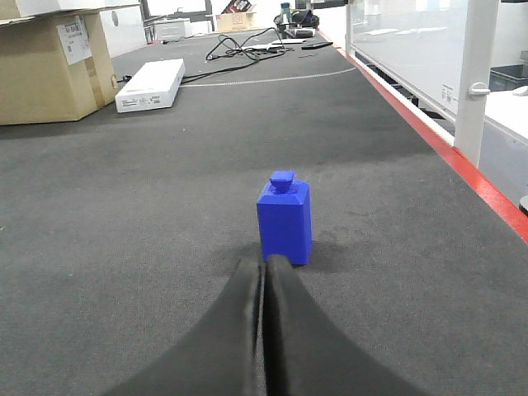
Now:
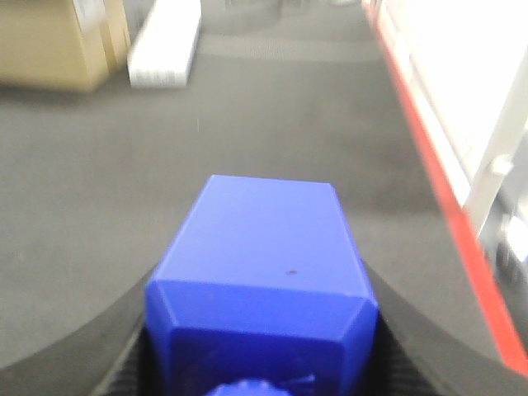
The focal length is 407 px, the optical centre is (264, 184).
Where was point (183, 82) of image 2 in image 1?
[168, 102]
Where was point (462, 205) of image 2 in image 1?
[452, 144]
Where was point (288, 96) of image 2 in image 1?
[270, 103]
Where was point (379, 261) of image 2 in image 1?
[375, 188]
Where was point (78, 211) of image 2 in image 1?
[62, 193]
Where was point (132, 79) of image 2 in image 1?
[119, 106]
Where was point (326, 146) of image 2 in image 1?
[310, 127]
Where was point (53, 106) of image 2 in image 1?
[41, 134]
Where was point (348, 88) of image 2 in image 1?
[327, 92]
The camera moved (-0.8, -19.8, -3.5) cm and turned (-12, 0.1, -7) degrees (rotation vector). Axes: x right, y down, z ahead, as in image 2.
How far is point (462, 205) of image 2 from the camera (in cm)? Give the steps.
In image 1: (452, 144)
Lens distortion: small
Corrected for the turn = (452, 144) rotated by (12, -0.1, 7) degrees = (467, 80)
Shift in y = 80 - 205 = -125 px
Pixels from centre = 80 - 184 = -104 px
Depth = (focal length * move down - pixels from centre * move ahead) / shift = (407 * (-19.8) - (-104) * (-3.5)) / (-125) = (-8058.6 - 364) / (-125) = -8422.6 / (-125) = 67.4 cm
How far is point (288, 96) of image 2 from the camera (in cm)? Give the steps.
In image 1: (270, 103)
Lens distortion: small
Corrected for the turn = (270, 103) rotated by (12, -0.1, 7) degrees = (286, 11)
Shift in y = 11 - 96 = -85 px
Pixels from centre = 11 - 184 = -173 px
Depth = (focal length * move down - pixels from centre * move ahead) / shift = (407 * (-19.8) - (-173) * (-3.5)) / (-85) = (-8058.6 - 605.5) / (-85) = -8664.1 / (-85) = 101.9 cm
